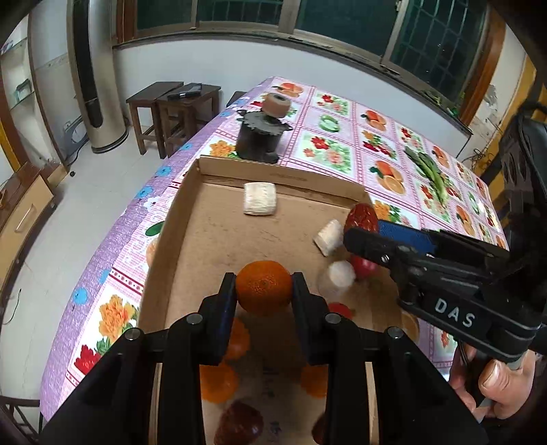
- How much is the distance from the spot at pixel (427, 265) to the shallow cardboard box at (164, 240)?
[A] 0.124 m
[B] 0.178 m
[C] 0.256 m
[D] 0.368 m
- [B] 0.178 m
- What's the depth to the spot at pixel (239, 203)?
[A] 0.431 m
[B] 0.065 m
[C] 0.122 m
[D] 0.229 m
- [D] 0.229 m
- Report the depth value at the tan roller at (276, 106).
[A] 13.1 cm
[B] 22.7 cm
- [B] 22.7 cm
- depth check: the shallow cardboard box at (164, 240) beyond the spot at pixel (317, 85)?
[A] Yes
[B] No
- [B] No
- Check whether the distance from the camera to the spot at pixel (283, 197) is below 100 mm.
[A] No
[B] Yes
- [A] No
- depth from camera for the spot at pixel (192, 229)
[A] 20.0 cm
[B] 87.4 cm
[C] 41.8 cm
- [A] 20.0 cm
